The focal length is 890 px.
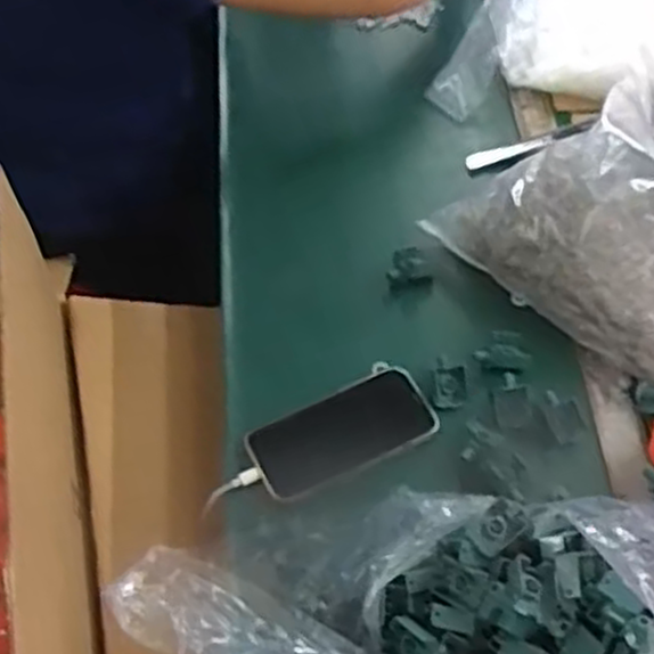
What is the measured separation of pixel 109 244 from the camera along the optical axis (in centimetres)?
107.4

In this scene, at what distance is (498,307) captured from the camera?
782 millimetres

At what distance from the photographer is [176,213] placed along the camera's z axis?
106.2cm

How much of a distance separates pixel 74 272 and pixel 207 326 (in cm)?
21.1

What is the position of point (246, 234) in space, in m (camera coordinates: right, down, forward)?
(-0.078, -0.088, 0.888)

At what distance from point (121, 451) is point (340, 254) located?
11.89 inches

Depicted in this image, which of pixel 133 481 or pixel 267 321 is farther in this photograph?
pixel 133 481

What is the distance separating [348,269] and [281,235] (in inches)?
3.61

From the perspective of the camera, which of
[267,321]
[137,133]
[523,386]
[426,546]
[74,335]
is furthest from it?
[137,133]

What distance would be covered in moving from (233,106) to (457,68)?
0.763 feet

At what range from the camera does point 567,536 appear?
0.557 meters

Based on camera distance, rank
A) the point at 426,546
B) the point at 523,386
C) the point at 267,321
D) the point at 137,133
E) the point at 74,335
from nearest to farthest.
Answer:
the point at 426,546 → the point at 523,386 → the point at 267,321 → the point at 74,335 → the point at 137,133

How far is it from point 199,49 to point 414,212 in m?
0.284

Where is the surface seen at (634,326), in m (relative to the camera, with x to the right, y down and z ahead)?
(0.245, 0.001, 0.710)

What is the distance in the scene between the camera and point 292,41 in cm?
100.8

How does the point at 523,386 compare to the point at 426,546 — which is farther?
the point at 523,386

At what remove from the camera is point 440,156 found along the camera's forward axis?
3.065ft

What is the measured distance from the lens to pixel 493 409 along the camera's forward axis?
729 millimetres

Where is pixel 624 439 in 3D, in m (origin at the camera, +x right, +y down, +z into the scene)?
(0.240, 0.091, 0.705)

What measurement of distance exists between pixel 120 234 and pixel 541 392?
567mm

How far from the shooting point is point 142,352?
93.4 centimetres

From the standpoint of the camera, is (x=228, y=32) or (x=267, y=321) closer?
(x=267, y=321)

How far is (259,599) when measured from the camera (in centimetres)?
60.4
